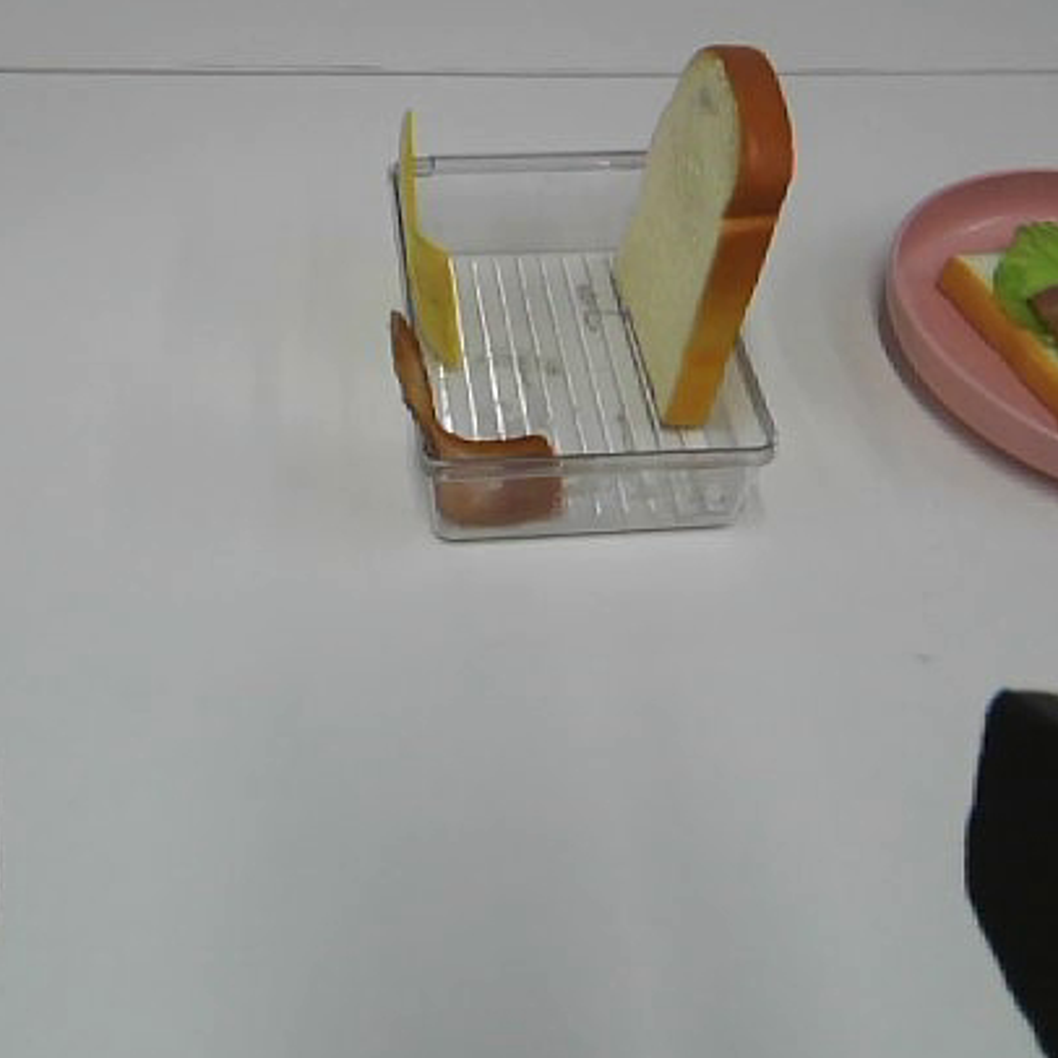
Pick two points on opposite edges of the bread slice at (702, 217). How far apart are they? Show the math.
Actual size: about 14.0 cm
Edges: (650, 382), (755, 51)
Apparent size = sqrt((755 - 650)^2 + (382 - 51)^2) = 347 px
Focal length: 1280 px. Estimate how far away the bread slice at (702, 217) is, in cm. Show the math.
Distance from the camera = focal length * actual size / apparent size = 1280 * 14.0 / 347 = 51.6 cm
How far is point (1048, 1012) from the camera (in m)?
0.108
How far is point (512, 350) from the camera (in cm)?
57.2
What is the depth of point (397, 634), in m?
0.465
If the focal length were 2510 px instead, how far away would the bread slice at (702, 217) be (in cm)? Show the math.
Distance from the camera = focal length * actual size / apparent size = 2510 * 14.0 / 347 = 101.3 cm
